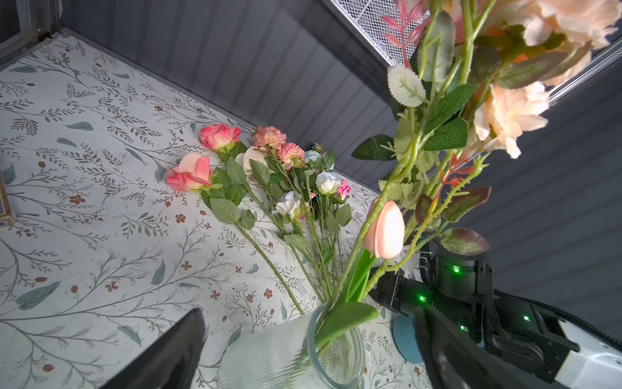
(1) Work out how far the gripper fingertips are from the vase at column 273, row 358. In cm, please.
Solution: Around 17.9 cm
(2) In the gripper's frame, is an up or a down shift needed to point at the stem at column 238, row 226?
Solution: Down
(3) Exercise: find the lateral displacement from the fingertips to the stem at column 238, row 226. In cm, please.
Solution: Left: 13.6 cm
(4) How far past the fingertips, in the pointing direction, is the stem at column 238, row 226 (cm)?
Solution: Around 29.2 cm
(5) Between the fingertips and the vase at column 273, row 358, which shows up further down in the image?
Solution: The vase at column 273, row 358
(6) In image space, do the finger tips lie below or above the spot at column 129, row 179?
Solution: Below
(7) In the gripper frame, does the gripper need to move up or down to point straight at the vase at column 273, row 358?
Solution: Down
